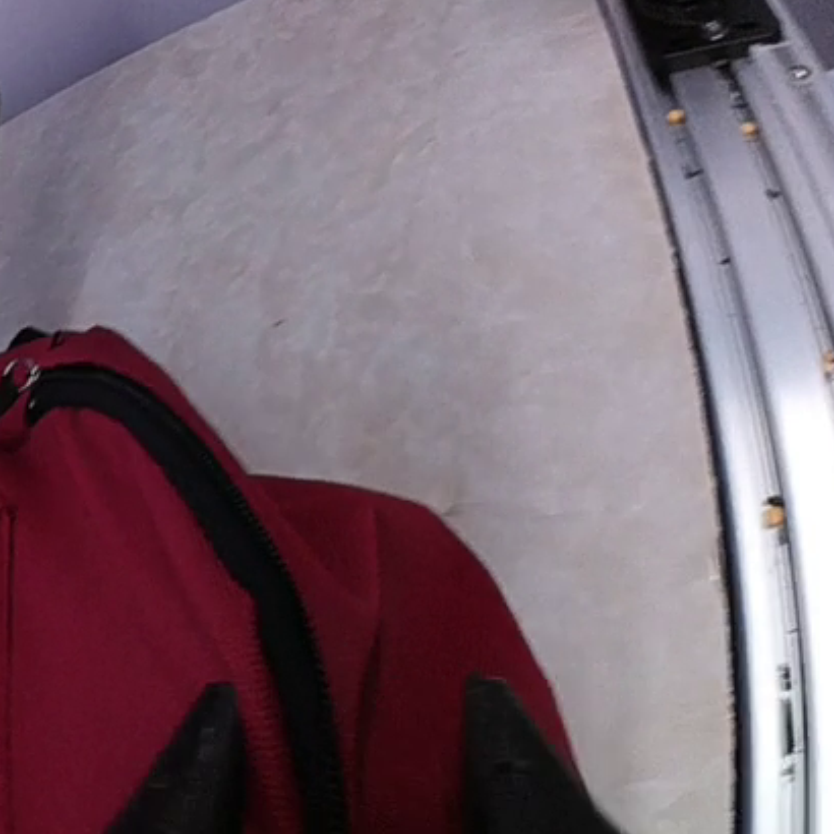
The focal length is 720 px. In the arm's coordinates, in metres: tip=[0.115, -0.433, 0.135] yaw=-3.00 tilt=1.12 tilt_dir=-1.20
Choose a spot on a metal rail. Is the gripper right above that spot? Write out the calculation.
Metal rail: pixel (832, 477)
Going straight down, the gripper lands at: (541, 743)
Gap right in the image ~ 0.104 m
Gap up in the image ~ 0.059 m
Image right, in the arm's axes = (cos(yaw), sin(yaw)) = (cos(-3.00), sin(-3.00)) = (-0.990, -0.141)
Image up, in the arm's axes = (-sin(yaw), cos(yaw)) = (0.141, -0.990)
Move = gap right * image right + gap up * image up = 0.104 * (-0.990, -0.141) + 0.059 * (0.141, -0.990) = (-0.095, -0.073) m
New position = tip + move = (0.115, -0.433) + (-0.095, -0.073) = (0.020, -0.506) m
Length of the move = sqrt((-0.095)**2 + (-0.073)**2) = 0.120 m
Lined up (within 0.02 m)? 0.120 >= 0.02, so no
